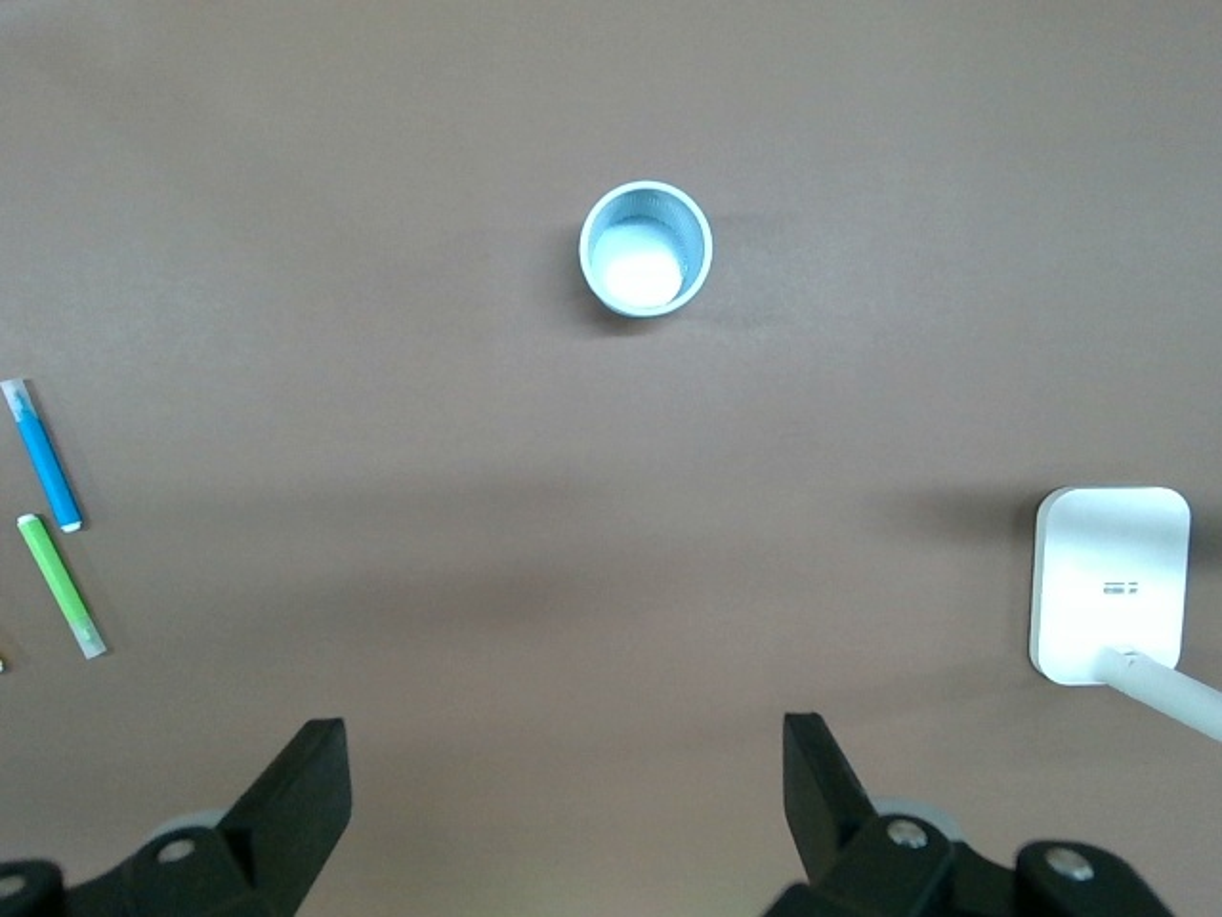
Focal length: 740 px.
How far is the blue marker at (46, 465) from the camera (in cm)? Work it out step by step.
Actual size ≈ 13.2 cm
Endpoints: (11, 380), (73, 530)
Size in pixels = √((73 − 11)² + (530 − 380)²) = 162 px
Depth = focal length × actual size / size in pixels = 740 × 13.2 / 162 = 60.3 cm
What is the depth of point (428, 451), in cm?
61.3
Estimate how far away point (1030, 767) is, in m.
0.64
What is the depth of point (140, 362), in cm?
60.7
